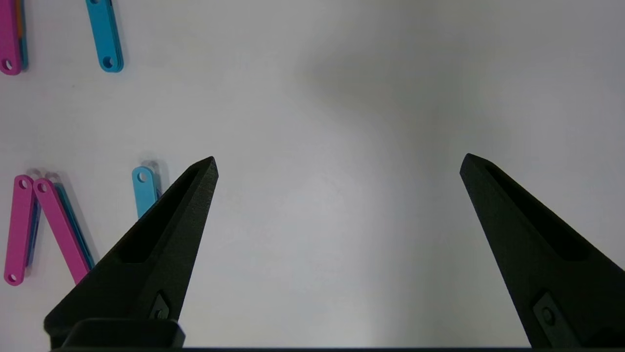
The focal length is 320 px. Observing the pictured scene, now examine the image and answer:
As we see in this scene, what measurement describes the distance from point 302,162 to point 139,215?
0.164 metres

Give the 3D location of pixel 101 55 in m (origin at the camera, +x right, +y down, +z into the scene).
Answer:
(-0.182, -0.106, 0.269)

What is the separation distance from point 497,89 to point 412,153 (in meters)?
0.079

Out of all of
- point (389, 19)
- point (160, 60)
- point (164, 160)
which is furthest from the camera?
point (164, 160)

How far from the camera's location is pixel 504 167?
25.5 centimetres

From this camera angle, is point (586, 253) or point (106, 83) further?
point (106, 83)

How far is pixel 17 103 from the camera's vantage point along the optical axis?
0.985ft

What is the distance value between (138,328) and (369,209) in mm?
231

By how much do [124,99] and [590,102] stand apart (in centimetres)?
38.3

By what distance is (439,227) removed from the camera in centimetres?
27.2

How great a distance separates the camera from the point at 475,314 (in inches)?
11.11

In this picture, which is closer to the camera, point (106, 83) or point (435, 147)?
point (435, 147)

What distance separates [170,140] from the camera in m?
0.288

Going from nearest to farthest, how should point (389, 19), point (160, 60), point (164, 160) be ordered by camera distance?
1. point (389, 19)
2. point (160, 60)
3. point (164, 160)

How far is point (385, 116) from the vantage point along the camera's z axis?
0.850 ft

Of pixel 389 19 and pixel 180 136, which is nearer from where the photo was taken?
pixel 389 19

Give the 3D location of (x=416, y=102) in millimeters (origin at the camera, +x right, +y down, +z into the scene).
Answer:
(81, -62, 254)

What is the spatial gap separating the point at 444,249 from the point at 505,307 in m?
0.076

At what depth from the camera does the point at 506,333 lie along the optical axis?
0.925 feet

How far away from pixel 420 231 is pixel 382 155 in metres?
0.075

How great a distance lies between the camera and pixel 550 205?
256 mm

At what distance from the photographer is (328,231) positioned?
0.939 feet

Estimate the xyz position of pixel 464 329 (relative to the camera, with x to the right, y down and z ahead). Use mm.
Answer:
(136, 135, 287)
